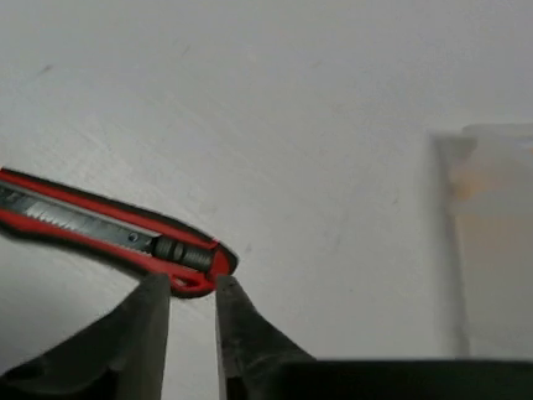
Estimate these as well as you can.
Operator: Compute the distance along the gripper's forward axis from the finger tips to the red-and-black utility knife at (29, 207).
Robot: Approximately 3.0 in.
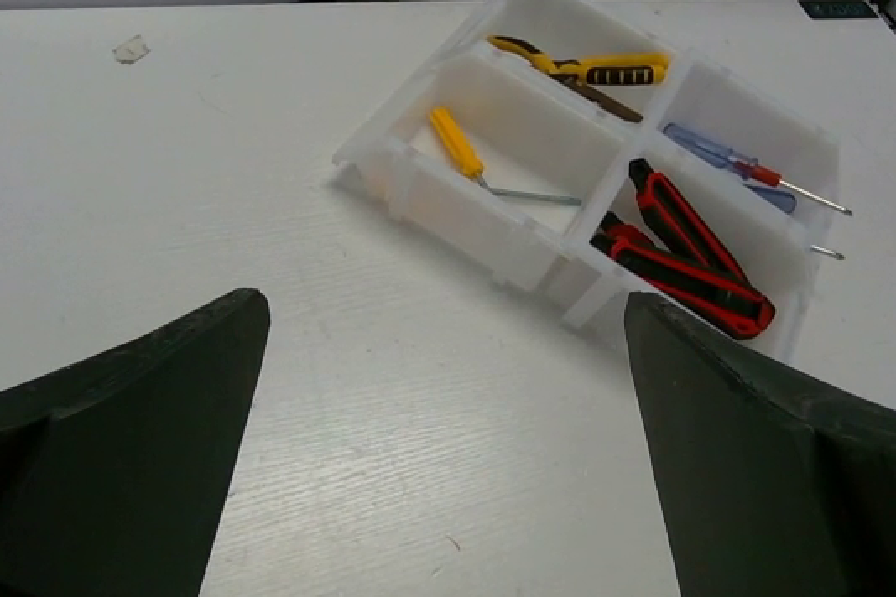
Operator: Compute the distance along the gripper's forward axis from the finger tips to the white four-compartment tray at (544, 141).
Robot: Approximately 11.6 in.
